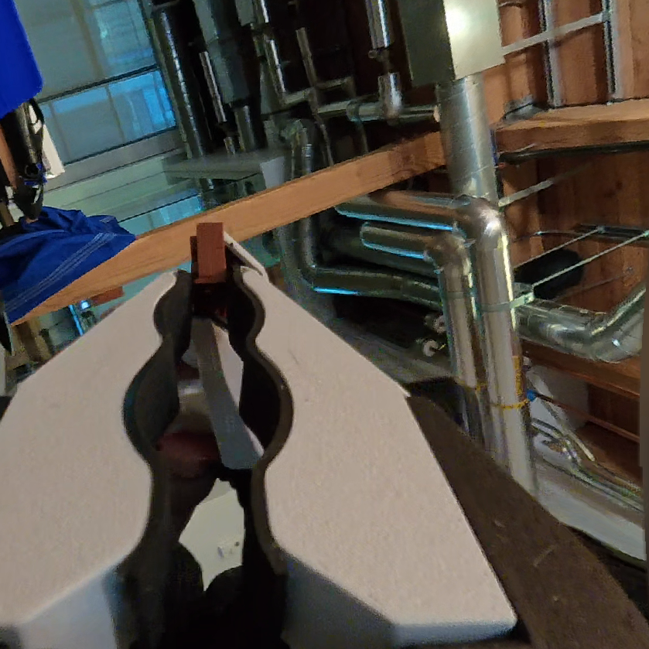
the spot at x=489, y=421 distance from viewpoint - 332 cm.
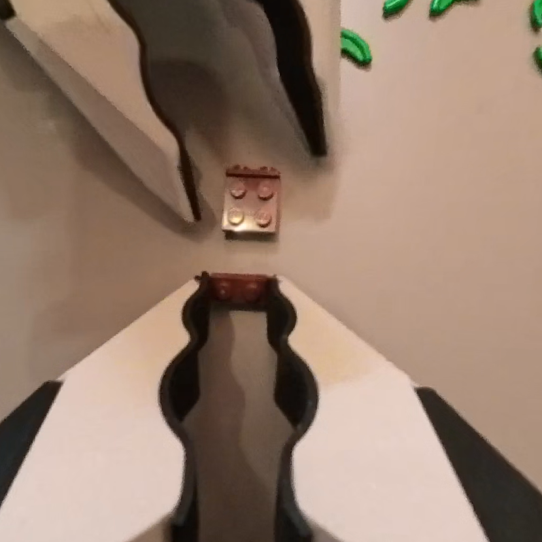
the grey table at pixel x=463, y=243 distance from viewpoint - 16 cm.
